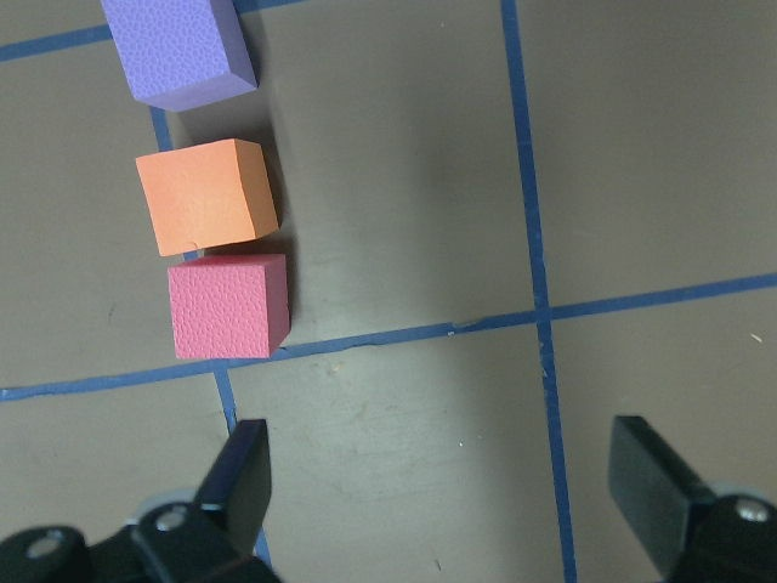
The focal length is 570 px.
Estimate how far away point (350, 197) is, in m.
0.392
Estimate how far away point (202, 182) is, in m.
0.335
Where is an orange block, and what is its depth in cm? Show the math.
Location: (209, 197)
Endpoints: (148, 207), (269, 183)
Size in pixels = sqrt((269 - 148)^2 + (207 - 183)^2) = 123 px
Real size ≈ 7.8 cm
Depth = focal length * real size / size in pixels = 570 * 7.8 / 123 = 36.1 cm
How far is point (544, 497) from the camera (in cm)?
43.6
